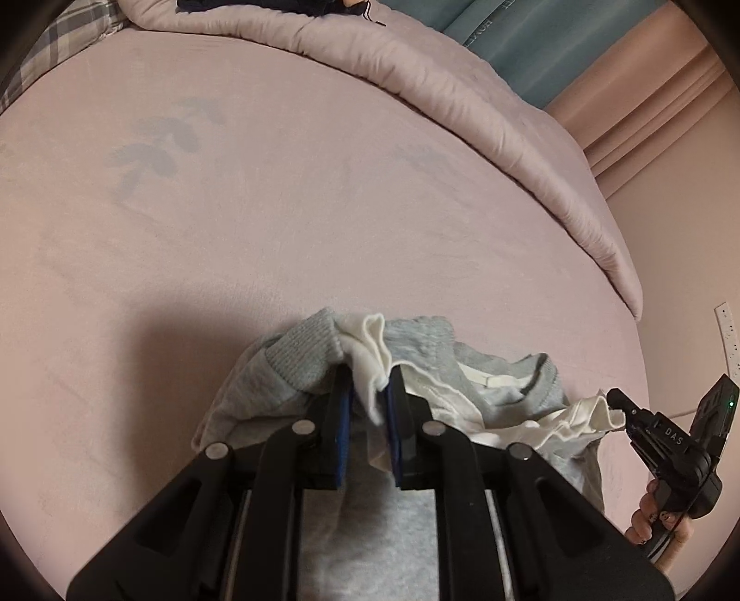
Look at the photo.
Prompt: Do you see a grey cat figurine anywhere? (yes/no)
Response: No.

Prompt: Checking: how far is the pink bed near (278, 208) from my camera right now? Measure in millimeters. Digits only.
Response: 181

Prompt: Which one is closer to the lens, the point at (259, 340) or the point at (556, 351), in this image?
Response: point at (259, 340)

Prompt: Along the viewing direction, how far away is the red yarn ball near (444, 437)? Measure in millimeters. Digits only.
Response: No red yarn ball in this image.

